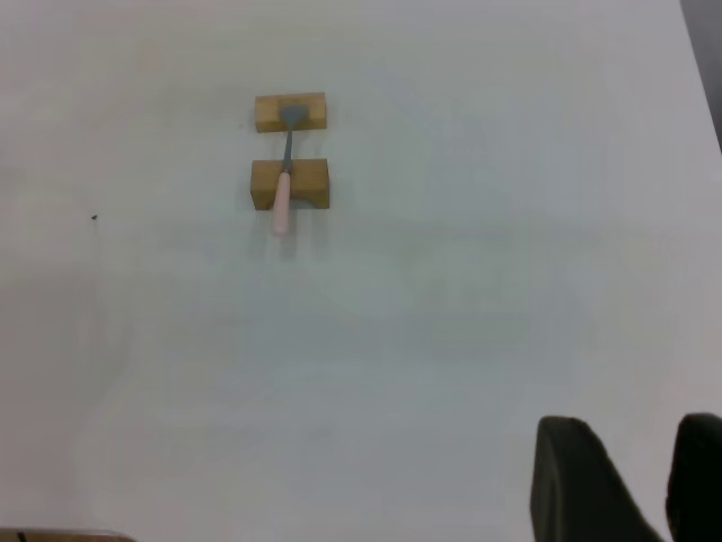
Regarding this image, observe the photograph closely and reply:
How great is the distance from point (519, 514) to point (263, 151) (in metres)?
0.361

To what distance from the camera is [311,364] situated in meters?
0.509

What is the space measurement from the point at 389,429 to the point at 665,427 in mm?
190

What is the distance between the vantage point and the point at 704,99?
0.623 metres

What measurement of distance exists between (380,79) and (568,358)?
31.2 centimetres

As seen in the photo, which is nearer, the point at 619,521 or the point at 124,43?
the point at 619,521

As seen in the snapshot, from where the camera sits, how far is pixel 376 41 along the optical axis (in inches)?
26.37

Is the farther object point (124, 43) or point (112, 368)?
point (124, 43)

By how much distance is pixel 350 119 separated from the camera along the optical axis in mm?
623

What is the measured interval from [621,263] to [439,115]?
20.6 centimetres

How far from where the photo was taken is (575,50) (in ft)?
2.156

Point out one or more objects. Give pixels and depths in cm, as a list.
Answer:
- spoon [284,186]: 53.5 cm

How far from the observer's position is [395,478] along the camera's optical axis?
1.532ft

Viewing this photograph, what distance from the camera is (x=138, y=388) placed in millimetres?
503

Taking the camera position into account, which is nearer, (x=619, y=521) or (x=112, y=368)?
(x=619, y=521)

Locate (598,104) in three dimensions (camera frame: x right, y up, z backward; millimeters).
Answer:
(220, 156, -624)

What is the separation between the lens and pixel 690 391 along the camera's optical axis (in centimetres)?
49.1

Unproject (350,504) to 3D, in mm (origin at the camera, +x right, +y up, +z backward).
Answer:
(-3, -152, -459)
